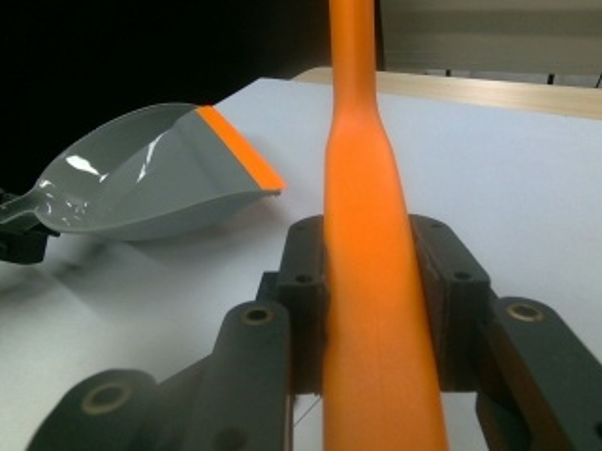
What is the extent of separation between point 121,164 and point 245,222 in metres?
0.151

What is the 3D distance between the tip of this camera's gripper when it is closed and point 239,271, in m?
0.171

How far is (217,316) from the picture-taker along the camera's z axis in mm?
245

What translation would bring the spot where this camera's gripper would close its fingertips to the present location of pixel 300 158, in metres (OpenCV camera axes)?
(-0.017, -0.067, 0.259)

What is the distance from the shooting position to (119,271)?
306 millimetres

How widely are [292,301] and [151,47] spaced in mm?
901

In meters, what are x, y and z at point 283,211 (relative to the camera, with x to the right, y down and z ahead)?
(-0.013, -0.011, 0.313)

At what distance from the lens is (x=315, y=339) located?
0.251ft

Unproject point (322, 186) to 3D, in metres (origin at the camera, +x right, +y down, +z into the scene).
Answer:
(0.018, -0.031, 0.325)

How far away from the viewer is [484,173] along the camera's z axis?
0.928 ft

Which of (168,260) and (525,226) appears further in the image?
(168,260)

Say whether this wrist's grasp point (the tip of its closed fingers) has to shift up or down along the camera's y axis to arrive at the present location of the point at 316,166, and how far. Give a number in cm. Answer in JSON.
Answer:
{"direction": "up", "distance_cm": 5.7}

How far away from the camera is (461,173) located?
0.290 m

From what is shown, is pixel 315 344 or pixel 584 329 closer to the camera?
pixel 315 344

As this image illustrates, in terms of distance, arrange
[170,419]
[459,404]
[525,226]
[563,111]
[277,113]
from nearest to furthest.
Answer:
[170,419], [459,404], [525,226], [563,111], [277,113]

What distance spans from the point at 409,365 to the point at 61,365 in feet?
0.804

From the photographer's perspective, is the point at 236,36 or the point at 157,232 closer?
the point at 157,232

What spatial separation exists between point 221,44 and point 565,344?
3.289ft

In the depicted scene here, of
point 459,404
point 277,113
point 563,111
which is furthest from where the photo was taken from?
point 277,113

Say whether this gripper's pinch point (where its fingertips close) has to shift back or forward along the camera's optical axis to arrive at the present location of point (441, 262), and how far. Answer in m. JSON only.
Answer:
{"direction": "back", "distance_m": 0.033}

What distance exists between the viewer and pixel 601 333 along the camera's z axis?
0.173 meters

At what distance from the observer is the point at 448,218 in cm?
25.8

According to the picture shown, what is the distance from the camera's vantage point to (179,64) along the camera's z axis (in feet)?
2.914

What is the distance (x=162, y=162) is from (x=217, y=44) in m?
0.654

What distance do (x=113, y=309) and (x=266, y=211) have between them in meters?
0.124

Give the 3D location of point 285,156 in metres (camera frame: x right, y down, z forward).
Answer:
(-0.014, -0.064, 0.380)

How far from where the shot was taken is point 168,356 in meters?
0.231
